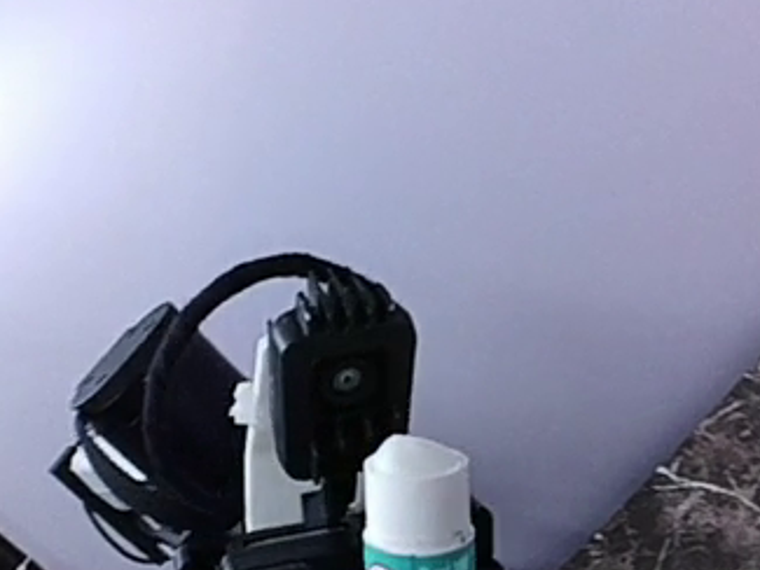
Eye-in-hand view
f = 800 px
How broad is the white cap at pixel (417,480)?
About 2.1 cm
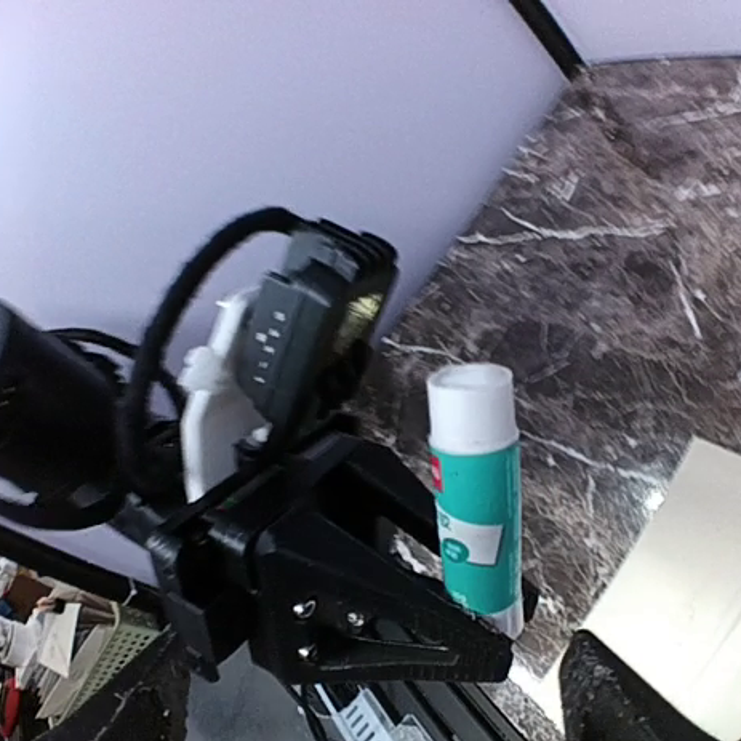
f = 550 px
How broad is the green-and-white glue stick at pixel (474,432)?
About 2.1 cm
